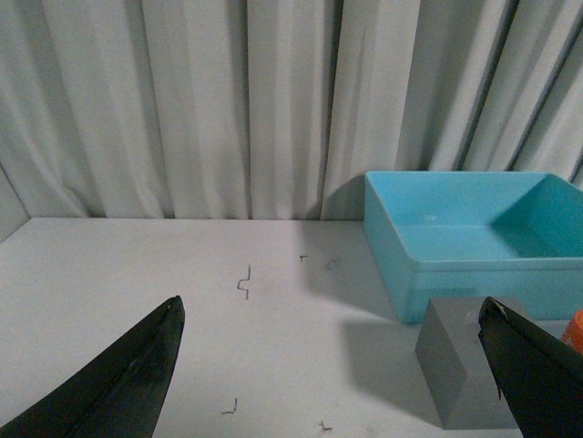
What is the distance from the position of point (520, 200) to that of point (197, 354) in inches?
22.26

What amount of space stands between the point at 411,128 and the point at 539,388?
533 mm

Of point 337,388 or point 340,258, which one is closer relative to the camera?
point 337,388

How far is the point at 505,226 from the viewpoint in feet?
2.08

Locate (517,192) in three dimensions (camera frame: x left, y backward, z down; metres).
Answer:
(-0.379, -0.603, -0.052)

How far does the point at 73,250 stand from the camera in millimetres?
554

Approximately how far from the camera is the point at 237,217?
636mm

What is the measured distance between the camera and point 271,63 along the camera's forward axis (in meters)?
0.48

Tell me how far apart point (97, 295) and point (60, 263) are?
0.337ft

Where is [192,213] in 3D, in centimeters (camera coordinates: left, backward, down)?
(17.0, -62.7, -1.8)

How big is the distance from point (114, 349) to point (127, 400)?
0.01 m

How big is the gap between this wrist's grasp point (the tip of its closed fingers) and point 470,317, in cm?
29.1

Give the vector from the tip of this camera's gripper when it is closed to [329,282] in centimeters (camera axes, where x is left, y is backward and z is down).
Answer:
(-4.4, -40.4, 5.9)

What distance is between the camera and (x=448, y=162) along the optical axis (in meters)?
0.59

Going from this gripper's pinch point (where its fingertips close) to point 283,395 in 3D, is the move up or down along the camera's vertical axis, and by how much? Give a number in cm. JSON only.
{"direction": "down", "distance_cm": 14.8}

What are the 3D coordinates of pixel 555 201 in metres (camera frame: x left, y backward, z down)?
(-0.423, -0.578, -0.037)

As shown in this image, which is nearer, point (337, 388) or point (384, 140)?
point (337, 388)

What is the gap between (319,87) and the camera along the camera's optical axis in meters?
0.51

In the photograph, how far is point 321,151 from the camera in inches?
22.13

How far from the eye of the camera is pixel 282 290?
19.28 inches

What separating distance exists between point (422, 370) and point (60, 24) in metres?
0.59

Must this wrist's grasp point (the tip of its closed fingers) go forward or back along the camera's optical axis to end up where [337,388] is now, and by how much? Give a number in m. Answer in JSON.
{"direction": "forward", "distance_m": 0.264}

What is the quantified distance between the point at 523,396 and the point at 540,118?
60.9 cm

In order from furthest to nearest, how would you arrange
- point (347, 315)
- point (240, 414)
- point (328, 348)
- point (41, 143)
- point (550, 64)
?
point (41, 143), point (550, 64), point (347, 315), point (328, 348), point (240, 414)

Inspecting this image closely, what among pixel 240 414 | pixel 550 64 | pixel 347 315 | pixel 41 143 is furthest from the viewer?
pixel 41 143

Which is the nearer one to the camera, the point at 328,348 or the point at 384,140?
the point at 328,348

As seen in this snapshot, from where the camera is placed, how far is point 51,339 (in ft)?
1.35
